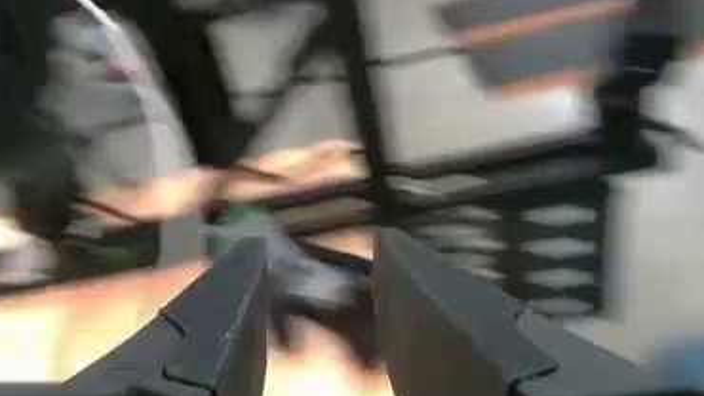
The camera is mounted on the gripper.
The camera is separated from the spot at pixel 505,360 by 6.6 cm.
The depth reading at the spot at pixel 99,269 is 66.4 cm.
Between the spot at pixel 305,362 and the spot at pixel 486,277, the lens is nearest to the spot at pixel 305,362.
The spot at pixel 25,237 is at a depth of 71.9 cm.
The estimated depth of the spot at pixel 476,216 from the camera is 65.7 cm.
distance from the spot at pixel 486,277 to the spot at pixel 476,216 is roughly 8.3 cm
